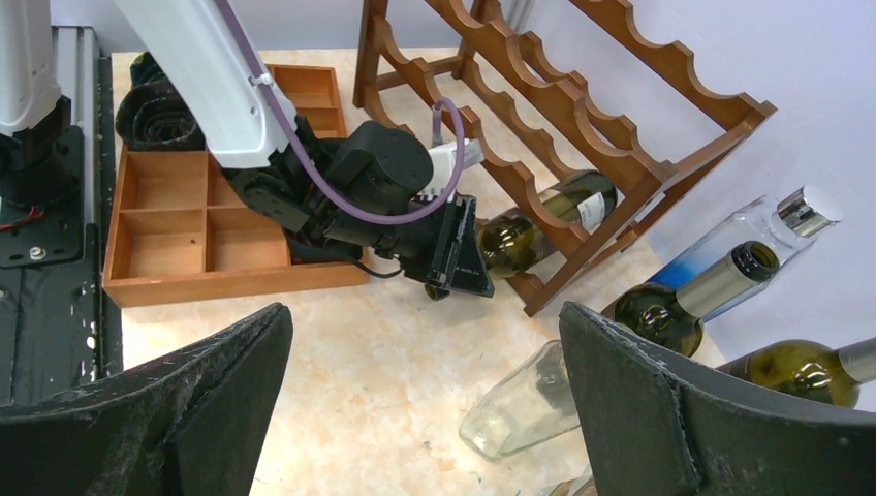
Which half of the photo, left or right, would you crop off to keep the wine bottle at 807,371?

left

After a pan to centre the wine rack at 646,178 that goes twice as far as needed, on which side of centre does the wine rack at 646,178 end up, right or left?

left

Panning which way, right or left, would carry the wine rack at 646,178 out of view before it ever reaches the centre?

left

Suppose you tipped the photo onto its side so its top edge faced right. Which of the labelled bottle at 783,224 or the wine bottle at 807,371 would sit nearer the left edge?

the wine bottle

